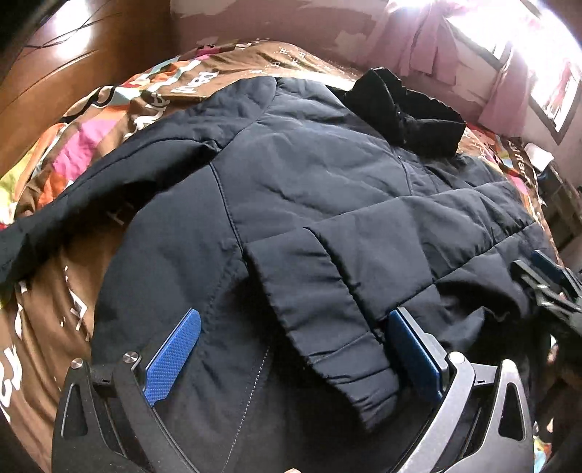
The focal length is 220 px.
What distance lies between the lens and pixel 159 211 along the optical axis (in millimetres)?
119

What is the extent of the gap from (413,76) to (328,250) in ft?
3.594

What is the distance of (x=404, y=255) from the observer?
134mm

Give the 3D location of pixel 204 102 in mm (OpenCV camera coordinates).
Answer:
(-108, -177, 219)

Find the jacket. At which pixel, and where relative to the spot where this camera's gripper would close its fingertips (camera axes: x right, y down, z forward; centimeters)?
(309,189), offset (1.3, -7.8, 3.7)

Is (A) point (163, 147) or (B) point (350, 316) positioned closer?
(B) point (350, 316)

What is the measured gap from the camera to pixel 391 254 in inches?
5.17

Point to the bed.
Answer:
(65, 152)

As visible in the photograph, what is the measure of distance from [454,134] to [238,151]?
1.227ft

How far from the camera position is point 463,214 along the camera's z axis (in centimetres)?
16.5

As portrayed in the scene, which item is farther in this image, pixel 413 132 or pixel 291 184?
pixel 413 132

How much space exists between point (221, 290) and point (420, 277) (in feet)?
0.397

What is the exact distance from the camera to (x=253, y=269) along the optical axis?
11.2 centimetres

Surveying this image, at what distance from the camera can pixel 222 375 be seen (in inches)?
3.41

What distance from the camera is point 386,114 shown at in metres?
0.279

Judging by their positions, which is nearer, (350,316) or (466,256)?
(350,316)

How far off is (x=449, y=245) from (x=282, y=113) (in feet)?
0.692

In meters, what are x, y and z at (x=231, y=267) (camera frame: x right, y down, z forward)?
(-0.032, 0.012, 0.116)

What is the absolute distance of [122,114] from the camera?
0.283 metres
